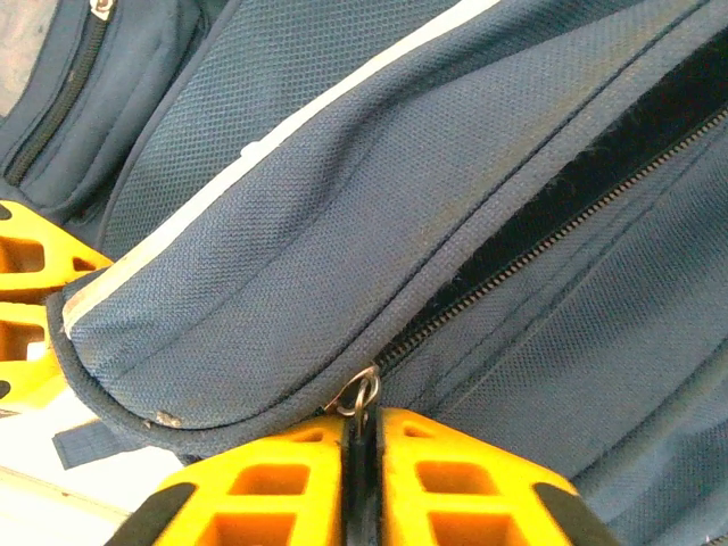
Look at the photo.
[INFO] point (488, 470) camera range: 2.7 inches
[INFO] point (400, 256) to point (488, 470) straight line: 1.7 inches
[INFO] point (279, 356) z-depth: 3.7 inches
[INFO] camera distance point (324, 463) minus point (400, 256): -1.0 inches
